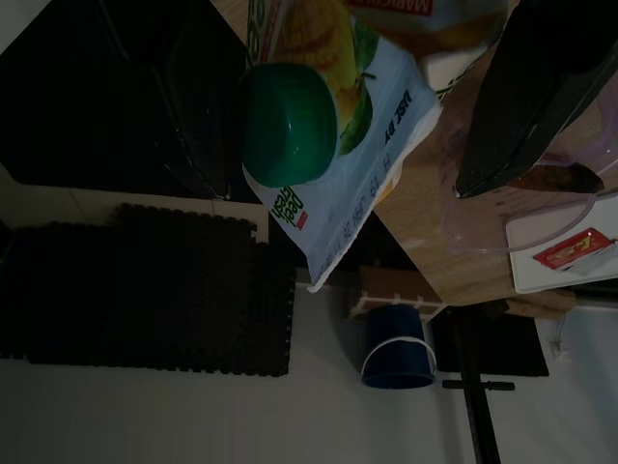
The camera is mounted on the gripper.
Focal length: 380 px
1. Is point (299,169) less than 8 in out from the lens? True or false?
True
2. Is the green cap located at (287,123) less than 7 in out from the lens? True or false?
True
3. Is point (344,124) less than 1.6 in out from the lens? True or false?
False
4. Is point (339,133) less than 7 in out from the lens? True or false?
True
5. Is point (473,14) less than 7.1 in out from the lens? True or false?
True
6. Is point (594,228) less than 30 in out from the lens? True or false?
True
